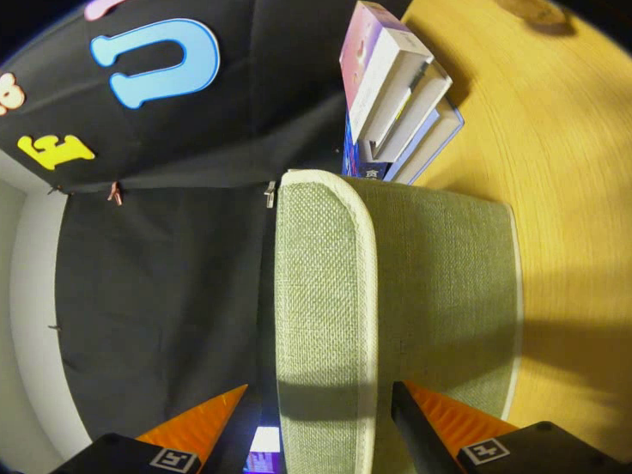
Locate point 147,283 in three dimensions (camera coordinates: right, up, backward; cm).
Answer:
(-68.2, -19.1, -97.6)

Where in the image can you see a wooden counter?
[592,211]

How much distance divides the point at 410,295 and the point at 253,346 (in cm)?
92.0

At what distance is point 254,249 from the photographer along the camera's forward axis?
1.03 m

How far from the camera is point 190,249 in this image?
1025 mm

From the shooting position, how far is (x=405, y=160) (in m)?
0.31

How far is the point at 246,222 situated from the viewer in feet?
3.47

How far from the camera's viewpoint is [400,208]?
0.16m

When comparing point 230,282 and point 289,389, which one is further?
point 230,282

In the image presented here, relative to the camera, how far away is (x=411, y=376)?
0.467ft

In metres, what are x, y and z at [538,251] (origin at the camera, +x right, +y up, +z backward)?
(0.159, -0.005, -0.156)

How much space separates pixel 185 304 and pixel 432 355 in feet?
3.33

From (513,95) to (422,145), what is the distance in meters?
0.13

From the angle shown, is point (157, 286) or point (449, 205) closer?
point (449, 205)

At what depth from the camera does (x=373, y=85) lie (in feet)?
0.78

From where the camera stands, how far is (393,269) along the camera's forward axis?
0.508ft

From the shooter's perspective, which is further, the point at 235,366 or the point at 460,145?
the point at 235,366

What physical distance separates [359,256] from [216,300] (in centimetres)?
95.9

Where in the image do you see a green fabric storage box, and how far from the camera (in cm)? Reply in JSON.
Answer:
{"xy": [369, 297], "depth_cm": 12.6}
